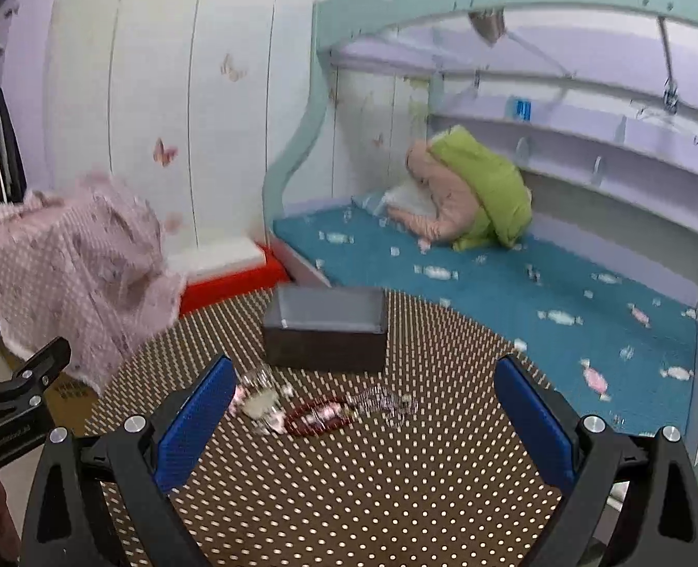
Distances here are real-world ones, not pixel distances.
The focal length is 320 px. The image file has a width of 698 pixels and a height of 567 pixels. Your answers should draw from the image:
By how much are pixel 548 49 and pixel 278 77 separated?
143.5cm

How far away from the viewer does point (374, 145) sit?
1802 mm

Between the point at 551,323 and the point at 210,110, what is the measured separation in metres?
1.66

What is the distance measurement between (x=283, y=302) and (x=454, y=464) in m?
0.27

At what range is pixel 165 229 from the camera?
1.37m

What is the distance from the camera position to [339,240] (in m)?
1.47

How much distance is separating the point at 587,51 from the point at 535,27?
1.106 feet

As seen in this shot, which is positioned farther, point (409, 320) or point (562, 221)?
point (562, 221)

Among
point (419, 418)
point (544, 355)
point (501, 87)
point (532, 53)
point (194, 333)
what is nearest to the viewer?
point (419, 418)

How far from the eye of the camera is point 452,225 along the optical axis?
53.31 inches

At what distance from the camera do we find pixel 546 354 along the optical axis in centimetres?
76.3

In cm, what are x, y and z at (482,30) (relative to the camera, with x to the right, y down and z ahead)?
(40.5, -77.8, 69.0)

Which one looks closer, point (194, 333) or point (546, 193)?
point (194, 333)

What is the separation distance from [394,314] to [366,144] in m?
1.55

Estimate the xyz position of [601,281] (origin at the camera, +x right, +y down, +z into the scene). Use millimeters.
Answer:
(1128, 9, 1108)

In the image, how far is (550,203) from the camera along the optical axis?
1.44 meters

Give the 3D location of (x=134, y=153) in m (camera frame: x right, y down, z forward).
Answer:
(-0.988, -0.574, 1.126)

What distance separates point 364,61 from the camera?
1.47m

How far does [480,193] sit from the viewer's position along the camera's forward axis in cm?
129.3

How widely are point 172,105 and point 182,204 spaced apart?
485mm

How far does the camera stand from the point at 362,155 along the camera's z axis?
1794 mm

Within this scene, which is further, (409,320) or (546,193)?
(546,193)

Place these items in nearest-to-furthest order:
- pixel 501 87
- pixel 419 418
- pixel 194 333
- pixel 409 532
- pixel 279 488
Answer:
pixel 409 532 → pixel 279 488 → pixel 419 418 → pixel 194 333 → pixel 501 87
